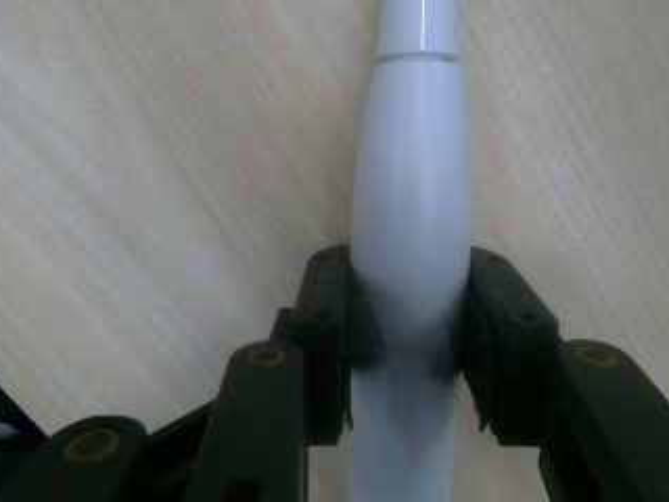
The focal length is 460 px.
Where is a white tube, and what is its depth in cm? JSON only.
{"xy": [408, 241], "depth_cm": 8.3}
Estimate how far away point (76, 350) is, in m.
0.12
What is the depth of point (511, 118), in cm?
10.3
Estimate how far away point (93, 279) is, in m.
0.11
